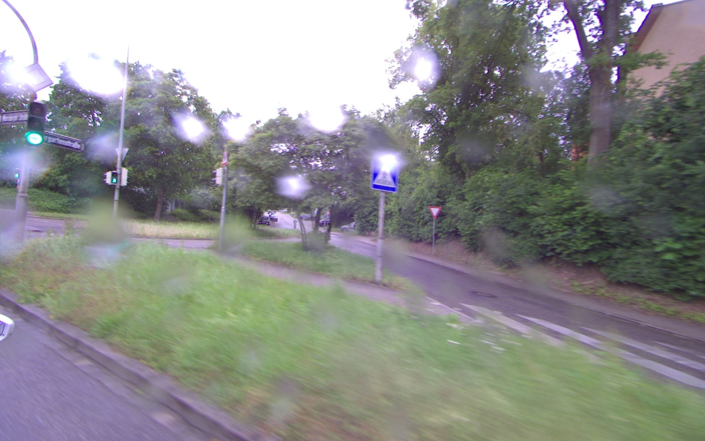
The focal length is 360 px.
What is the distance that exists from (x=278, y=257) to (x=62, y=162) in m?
32.1

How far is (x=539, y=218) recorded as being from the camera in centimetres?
1421

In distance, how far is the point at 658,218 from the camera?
10252mm

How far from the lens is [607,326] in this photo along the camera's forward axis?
816 cm

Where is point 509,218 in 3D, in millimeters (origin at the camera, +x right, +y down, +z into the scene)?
(6898, -492, 16044)

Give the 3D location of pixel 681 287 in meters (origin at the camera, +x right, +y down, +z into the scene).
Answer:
(8.80, 1.48, 9.73)

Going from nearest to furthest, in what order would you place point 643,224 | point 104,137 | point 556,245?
1. point 643,224
2. point 556,245
3. point 104,137

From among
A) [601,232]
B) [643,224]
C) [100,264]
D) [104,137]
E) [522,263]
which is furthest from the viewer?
[104,137]

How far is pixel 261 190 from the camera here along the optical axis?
12.2 metres

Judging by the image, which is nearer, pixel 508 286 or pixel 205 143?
pixel 508 286

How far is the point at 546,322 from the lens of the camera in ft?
25.5

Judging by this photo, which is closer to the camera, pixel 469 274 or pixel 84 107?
pixel 469 274

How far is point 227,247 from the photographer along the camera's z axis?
42.4 ft

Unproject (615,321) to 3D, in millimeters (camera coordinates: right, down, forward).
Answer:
(6470, 2168, 8976)

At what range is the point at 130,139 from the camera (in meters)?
32.9

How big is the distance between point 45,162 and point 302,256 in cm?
3568

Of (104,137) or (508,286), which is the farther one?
(104,137)

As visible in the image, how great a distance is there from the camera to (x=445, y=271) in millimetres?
16322

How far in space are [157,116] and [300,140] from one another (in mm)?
24483

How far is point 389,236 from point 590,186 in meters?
21.5

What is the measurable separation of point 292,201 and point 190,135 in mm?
28047

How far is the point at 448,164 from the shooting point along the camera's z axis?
90.7 feet

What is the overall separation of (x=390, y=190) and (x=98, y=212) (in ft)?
109
